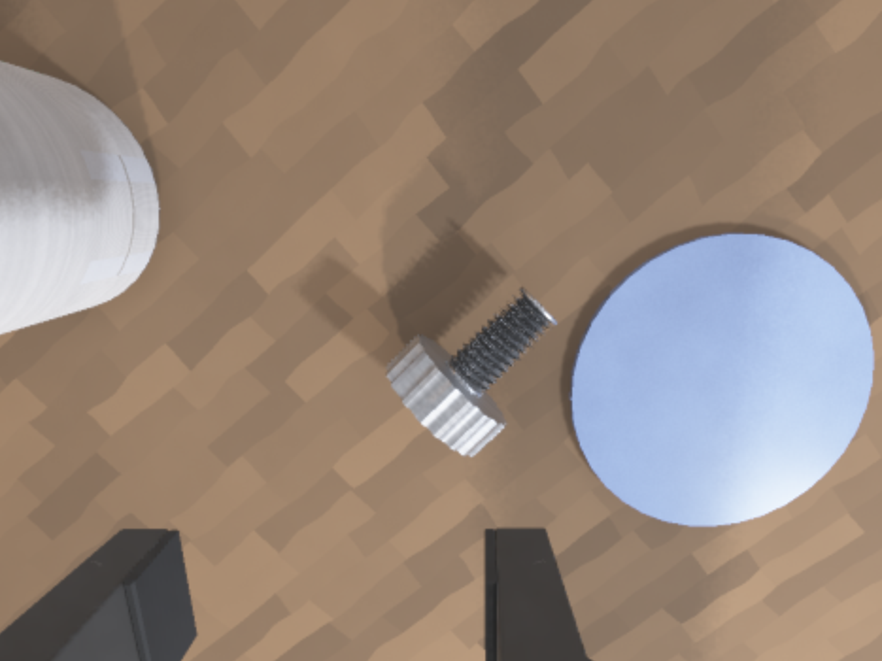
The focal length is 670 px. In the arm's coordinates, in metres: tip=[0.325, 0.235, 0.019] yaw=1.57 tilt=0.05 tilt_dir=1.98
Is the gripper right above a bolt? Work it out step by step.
Bolt: pixel (465, 376)
Spot straight below the gripper: (392, 392)
Gap right in the image ≈ 0.024 m
Gap up in the image ≈ 0.012 m
Image right, in the arm's axes = (cos(yaw), sin(yaw)) = (cos(1.57), sin(1.57)) = (0.001, 1.000)
Image up, in the arm's axes = (-sin(yaw), cos(yaw)) = (-1.000, 0.001)
Move = gap right · image right + gap up · image up = 0.024 · (0.001, 1.000) + 0.012 · (-1.000, 0.001) = (-0.012, 0.024) m
New position = tip + move = (0.325, 0.235) + (-0.012, 0.024) = (0.313, 0.259) m
Distance to move = √((-0.012)² + 0.024²) = 0.027 m
Lined up (within 0.02 m)? 0.027 ≥ 0.02, so no
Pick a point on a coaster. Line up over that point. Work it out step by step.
Coaster: pixel (722, 378)
Spot straight below the gripper: (392, 392)
Gap right in the image ≈ 0.110 m
Gap up in the image ≈ 0.004 m
Image right, in the arm's axes = (cos(yaw), sin(yaw)) = (cos(1.57), sin(1.57)) = (0.001, 1.000)
Image up, in the arm's axes = (-sin(yaw), cos(yaw)) = (-1.000, 0.001)
Move = gap right · image right + gap up · image up = 0.110 · (0.001, 1.000) + 0.004 · (-1.000, 0.001) = (-0.004, 0.110) m
New position = tip + move = (0.325, 0.235) + (-0.004, 0.110) = (0.321, 0.345) m
Distance to move = √((-0.004)² + 0.110²) = 0.110 m
Lined up before moving (within 0.02 m)? 0.110 ≥ 0.02, so no
